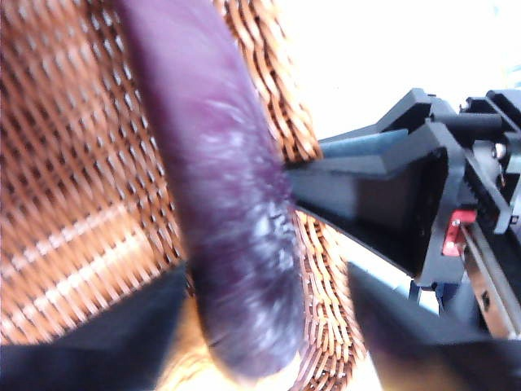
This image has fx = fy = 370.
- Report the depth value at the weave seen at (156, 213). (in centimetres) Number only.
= 19.5
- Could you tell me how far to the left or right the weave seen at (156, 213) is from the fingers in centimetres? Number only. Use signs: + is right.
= -5.8
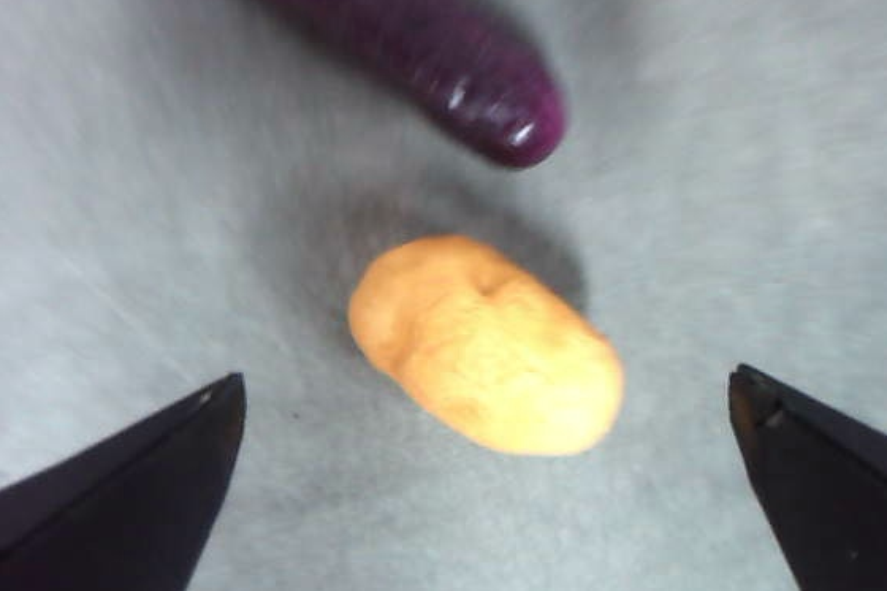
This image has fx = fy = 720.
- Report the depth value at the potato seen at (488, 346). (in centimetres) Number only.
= 21.4
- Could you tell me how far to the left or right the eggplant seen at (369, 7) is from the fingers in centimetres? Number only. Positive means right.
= -3.8
